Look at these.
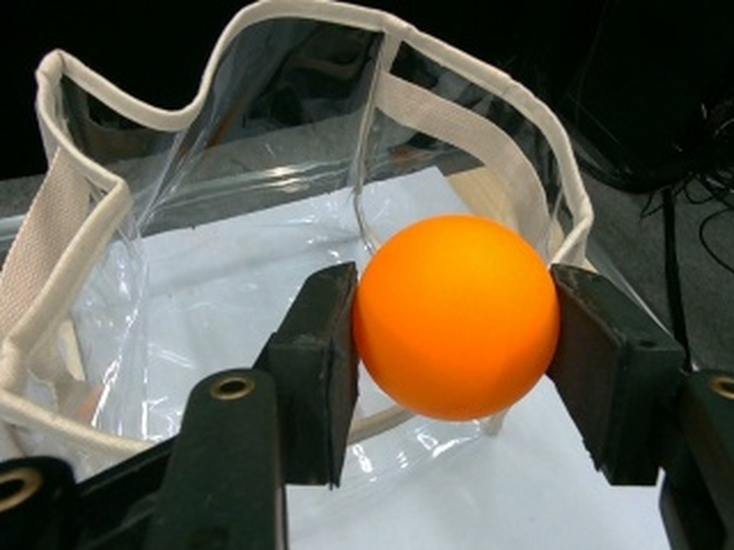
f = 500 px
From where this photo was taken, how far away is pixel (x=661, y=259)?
1.333 meters
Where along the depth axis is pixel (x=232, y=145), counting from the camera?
0.344 meters
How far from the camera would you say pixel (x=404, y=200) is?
0.484 meters
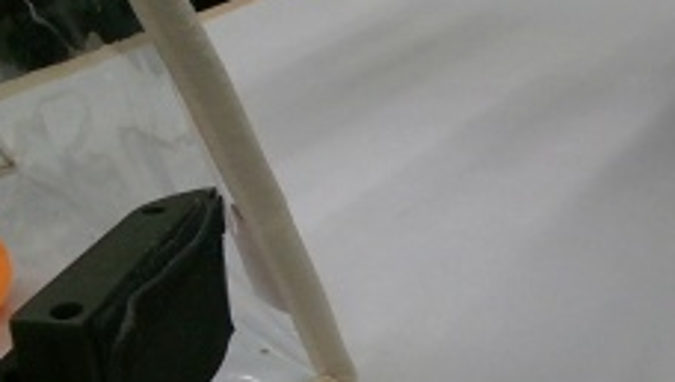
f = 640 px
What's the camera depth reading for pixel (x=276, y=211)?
0.156 meters
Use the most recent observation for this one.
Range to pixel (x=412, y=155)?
0.299 meters
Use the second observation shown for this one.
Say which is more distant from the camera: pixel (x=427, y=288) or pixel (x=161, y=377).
pixel (x=427, y=288)
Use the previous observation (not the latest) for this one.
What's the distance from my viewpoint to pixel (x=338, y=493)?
0.322 meters
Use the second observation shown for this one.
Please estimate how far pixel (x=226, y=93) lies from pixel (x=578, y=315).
0.129 meters
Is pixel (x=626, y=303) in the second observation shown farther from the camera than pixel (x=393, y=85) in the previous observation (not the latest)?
no
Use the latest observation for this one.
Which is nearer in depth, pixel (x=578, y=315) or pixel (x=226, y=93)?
pixel (x=226, y=93)
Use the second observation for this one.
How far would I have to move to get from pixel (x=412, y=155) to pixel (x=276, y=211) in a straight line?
0.153 meters
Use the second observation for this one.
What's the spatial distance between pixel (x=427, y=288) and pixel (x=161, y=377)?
0.147 meters
